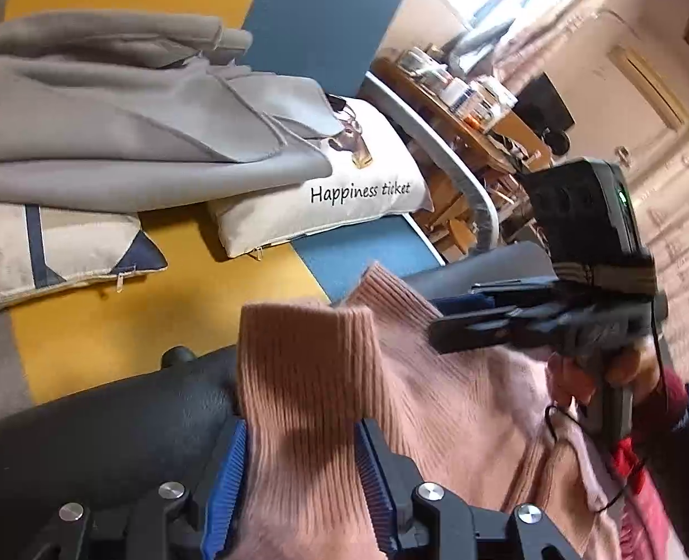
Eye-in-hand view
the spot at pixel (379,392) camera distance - 0.121 metres.
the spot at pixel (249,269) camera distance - 0.430 metres.
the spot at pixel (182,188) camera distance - 0.307 metres.
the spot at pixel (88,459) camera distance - 0.082 metres.
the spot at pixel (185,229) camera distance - 0.404 metres.
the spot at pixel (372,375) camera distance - 0.122 metres.
